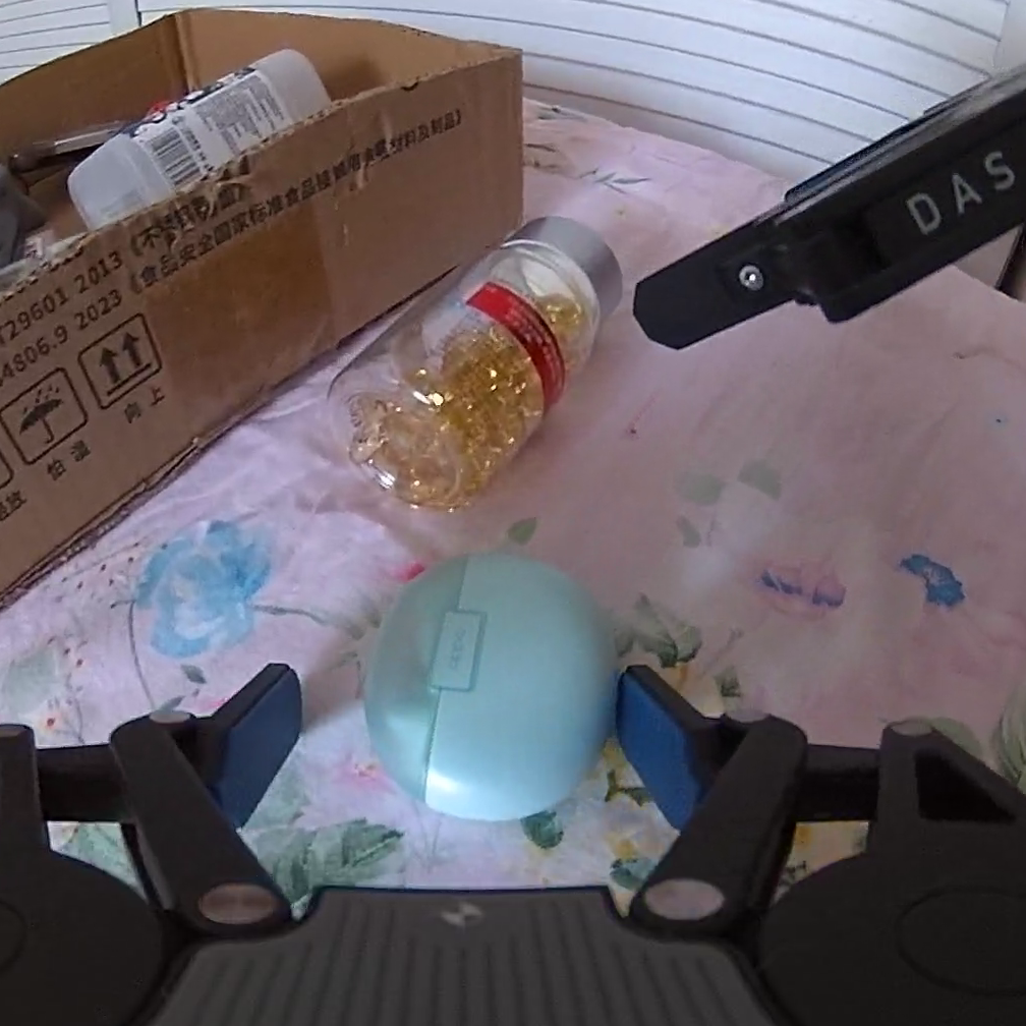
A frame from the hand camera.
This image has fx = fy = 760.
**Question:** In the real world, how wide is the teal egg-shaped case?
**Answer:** Probably around 50 millimetres.

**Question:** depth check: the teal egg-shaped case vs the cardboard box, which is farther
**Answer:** the cardboard box

